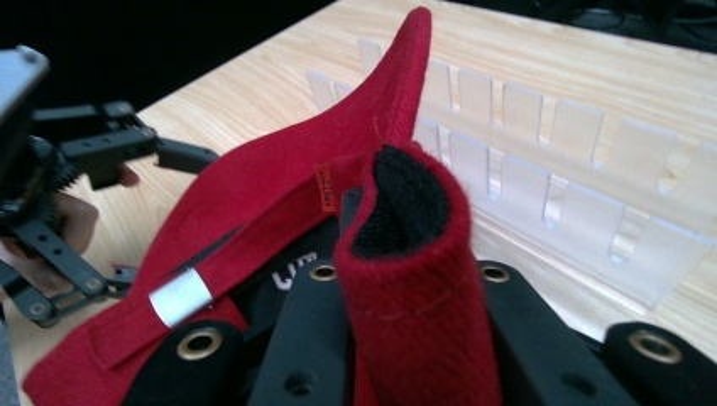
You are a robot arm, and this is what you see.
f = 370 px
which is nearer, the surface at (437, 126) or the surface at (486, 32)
The surface at (437, 126).
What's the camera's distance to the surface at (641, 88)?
33.2 cm.
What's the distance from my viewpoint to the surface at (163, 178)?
36.7 cm.
